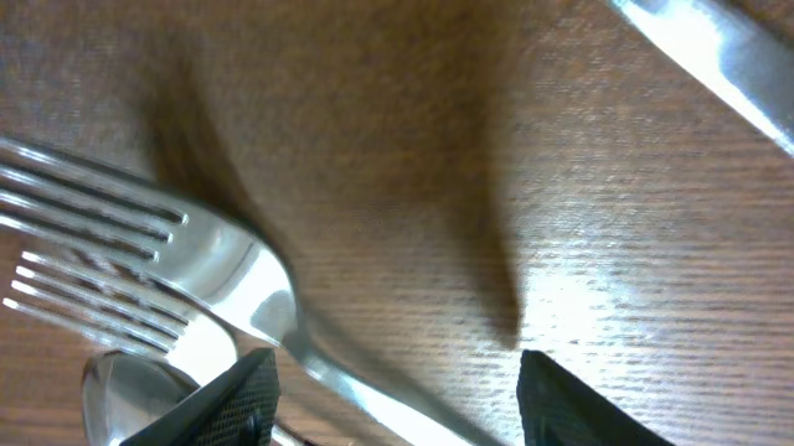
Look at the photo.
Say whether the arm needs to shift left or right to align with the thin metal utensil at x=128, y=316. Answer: left
